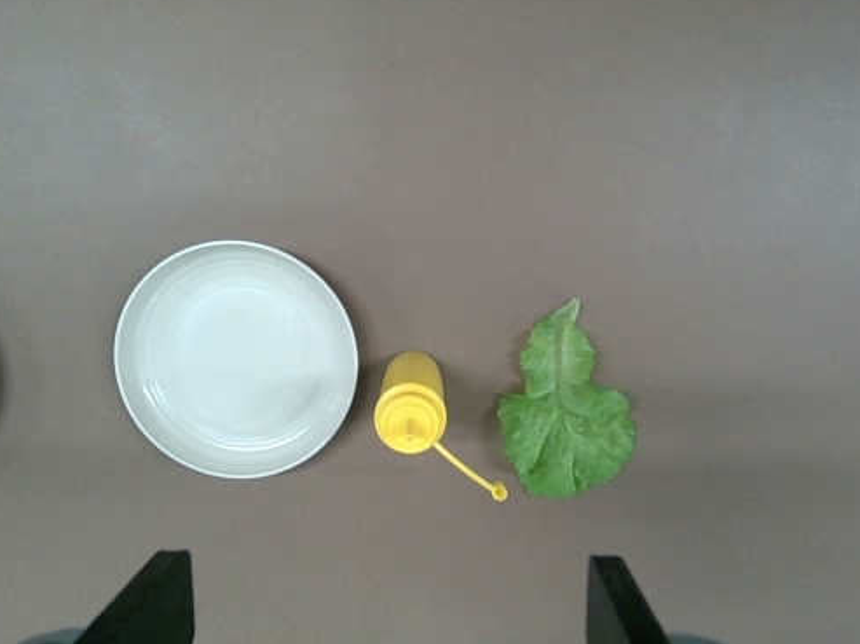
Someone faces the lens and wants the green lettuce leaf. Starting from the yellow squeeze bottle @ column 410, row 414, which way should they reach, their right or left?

left

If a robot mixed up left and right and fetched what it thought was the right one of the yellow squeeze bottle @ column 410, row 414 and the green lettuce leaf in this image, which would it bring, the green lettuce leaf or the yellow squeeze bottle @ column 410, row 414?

the yellow squeeze bottle

